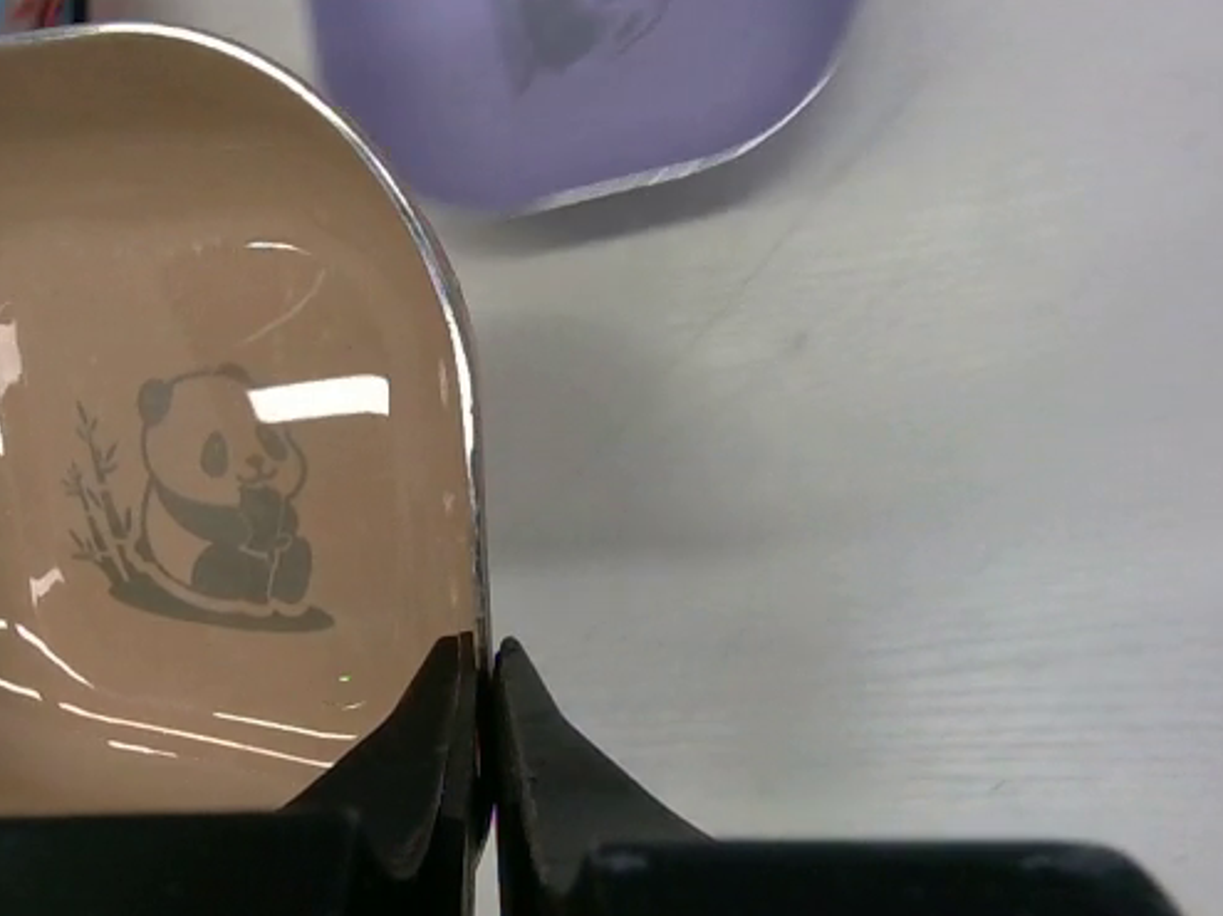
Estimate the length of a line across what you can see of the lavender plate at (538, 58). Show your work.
Real size ≈ 15.1 cm
Opposite edges: (320, 60), (835, 60)
Apparent size = 835 - 320 = 515 px
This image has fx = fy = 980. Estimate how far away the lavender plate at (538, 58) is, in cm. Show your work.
Depth = focal length · real size / apparent size = 980 · 15.1 / 515 = 28.7 cm
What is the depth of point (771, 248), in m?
0.266
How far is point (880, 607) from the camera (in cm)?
26.4
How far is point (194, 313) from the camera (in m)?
0.171
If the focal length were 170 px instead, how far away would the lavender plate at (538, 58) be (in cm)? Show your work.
Depth = focal length · real size / apparent size = 170 · 15.1 / 515 = 5.0 cm
